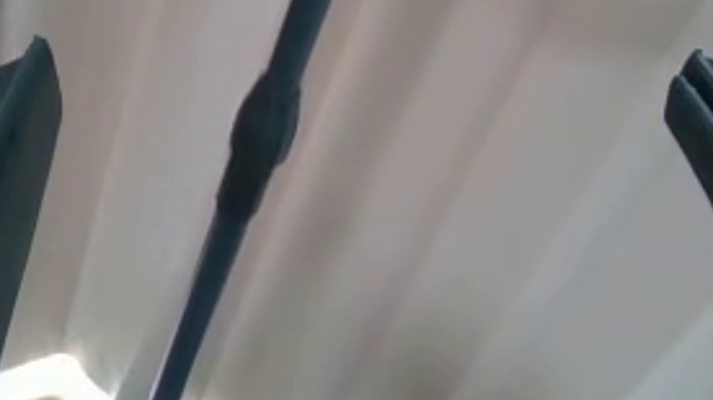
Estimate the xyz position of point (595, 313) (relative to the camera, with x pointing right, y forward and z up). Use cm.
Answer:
(24.2, 88.7, -11.4)

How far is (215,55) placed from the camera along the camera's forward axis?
743 millimetres

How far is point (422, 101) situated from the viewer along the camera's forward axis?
2.540 feet

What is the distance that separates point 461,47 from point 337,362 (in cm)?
45.9

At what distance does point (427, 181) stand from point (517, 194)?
0.09 m

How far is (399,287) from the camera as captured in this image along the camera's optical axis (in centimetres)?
94.8

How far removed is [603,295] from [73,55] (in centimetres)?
56.7

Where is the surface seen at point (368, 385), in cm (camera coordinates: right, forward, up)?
(1.1, 104.2, -22.2)

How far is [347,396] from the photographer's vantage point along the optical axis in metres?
1.06

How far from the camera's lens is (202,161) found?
2.743ft

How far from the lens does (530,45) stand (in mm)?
723

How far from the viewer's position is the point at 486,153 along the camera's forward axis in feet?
2.66

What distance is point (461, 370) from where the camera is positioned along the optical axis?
992 millimetres

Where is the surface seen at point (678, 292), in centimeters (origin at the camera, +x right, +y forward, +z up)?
(30.9, 84.1, -8.8)

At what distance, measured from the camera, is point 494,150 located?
31.75 inches
